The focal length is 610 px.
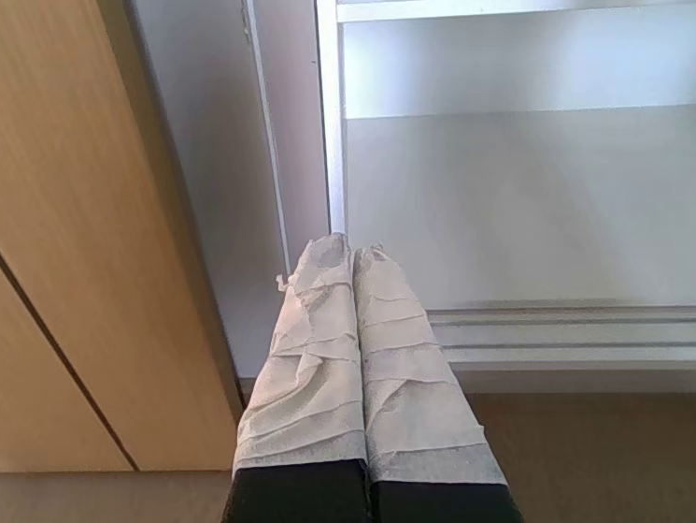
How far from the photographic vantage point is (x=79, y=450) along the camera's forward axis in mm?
747

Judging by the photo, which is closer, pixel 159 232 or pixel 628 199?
pixel 159 232

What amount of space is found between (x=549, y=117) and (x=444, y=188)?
0.948 ft

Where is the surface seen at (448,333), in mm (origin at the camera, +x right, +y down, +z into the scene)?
(144, 104, 903)

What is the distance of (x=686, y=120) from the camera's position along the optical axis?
120.1cm

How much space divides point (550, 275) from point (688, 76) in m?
0.531

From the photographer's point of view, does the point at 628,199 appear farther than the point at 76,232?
Yes

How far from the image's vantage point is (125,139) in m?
0.406

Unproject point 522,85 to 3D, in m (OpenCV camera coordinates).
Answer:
(0.322, -0.328, 1.190)

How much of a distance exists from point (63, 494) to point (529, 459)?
634 millimetres

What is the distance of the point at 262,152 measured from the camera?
569mm

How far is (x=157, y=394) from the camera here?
660 millimetres

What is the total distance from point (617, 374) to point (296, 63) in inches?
25.53

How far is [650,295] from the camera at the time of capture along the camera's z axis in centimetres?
94.5

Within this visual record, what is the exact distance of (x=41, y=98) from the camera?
0.381 metres

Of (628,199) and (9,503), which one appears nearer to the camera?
(9,503)

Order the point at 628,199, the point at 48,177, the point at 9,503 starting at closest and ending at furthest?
the point at 48,177 < the point at 9,503 < the point at 628,199

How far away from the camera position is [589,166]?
1.117 metres

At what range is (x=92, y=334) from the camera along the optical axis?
57.1 cm

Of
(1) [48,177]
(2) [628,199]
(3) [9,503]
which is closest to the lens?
(1) [48,177]

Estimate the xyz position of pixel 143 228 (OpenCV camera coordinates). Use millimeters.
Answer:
(-161, -26, 469)

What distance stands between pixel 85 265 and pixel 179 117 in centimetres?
15.2

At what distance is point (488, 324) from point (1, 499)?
28.56 inches
